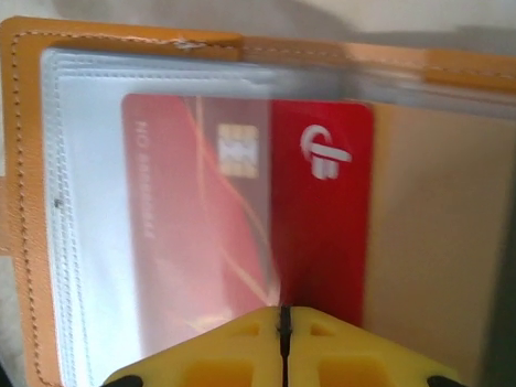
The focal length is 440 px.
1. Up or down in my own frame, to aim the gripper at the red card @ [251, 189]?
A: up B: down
A: up
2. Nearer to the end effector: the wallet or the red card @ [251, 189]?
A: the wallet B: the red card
B: the red card
